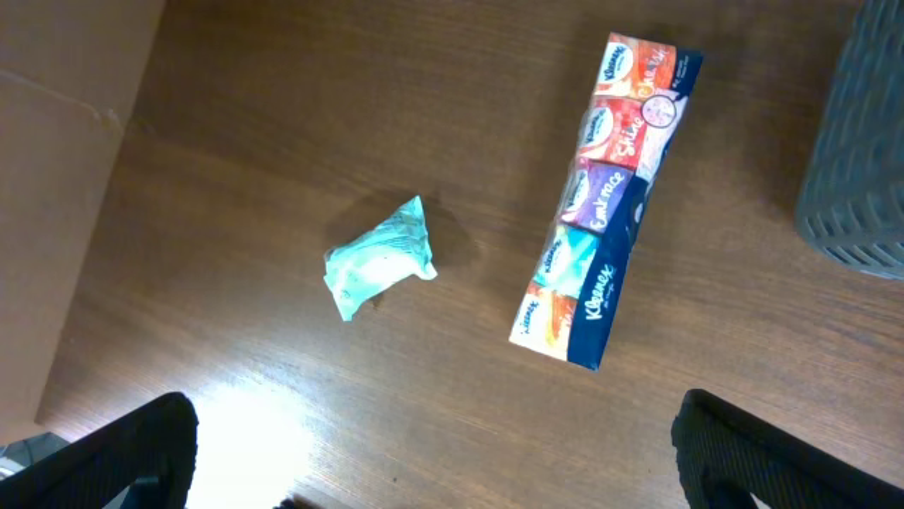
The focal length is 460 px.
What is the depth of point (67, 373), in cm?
55.7
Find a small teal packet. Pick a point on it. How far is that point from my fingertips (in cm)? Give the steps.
Where the fingertips would meet: pixel (448, 418), depth ~ 9.5 cm
Small teal packet: pixel (390, 255), depth ~ 41.8 cm
Forward = object depth - fingertip depth = 41.8 - 9.5 = 32.3 cm
Right of the fingertips ~ -5.6 cm
Down from the fingertips ~ -3.4 cm
Straight-line distance = sqrt(forward**2 + right**2 + down**2) = sqrt(32.3**2 + (-5.6)**2 + (-3.4)**2) = 33.0 cm
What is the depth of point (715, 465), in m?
0.071
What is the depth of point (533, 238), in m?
0.430
